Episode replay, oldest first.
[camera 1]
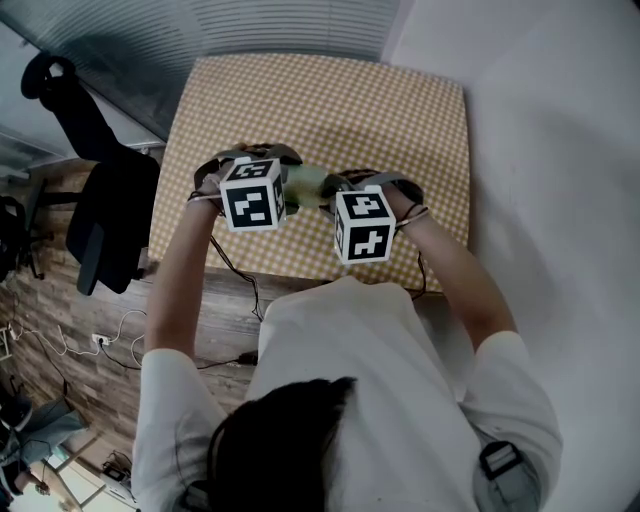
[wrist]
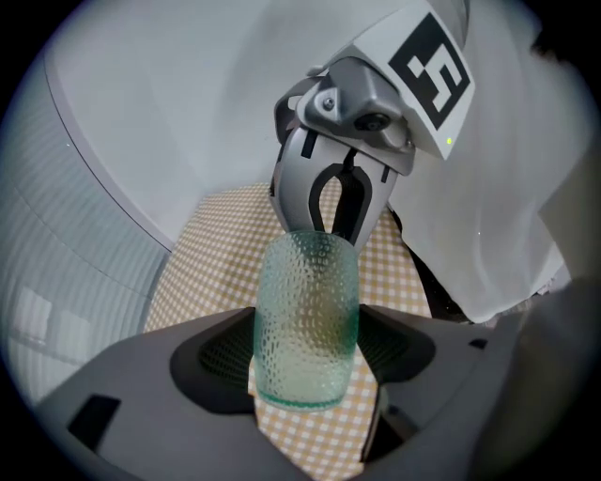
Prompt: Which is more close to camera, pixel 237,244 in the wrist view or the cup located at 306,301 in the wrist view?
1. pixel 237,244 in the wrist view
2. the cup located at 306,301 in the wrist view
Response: 2.

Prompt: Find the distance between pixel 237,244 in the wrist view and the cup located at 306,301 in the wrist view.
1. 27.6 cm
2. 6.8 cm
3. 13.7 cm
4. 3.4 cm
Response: 1.

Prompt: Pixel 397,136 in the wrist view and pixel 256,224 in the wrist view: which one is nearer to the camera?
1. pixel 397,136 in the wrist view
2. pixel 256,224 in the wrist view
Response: 1.

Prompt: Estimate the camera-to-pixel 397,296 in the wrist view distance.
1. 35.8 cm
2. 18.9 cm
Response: 2.

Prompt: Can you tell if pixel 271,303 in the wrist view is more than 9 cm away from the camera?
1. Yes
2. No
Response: 2.

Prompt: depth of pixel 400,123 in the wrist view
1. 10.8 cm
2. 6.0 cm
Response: 2.

